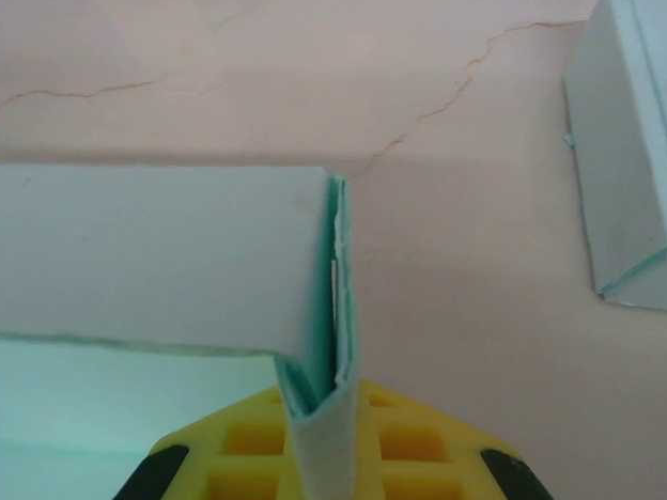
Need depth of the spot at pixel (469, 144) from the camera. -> The spot at pixel (469, 144) sits about 17.4cm away.
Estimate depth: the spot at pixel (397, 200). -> Estimated at 16.5cm.
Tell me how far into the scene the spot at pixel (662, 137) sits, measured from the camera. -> Roughly 12.0cm.
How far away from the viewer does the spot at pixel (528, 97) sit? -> It's 18.2cm away.
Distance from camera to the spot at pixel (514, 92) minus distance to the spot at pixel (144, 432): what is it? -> The spot at pixel (514, 92) is 6.6cm farther back.
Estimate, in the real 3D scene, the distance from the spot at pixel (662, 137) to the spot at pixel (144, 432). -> Around 16.9cm.
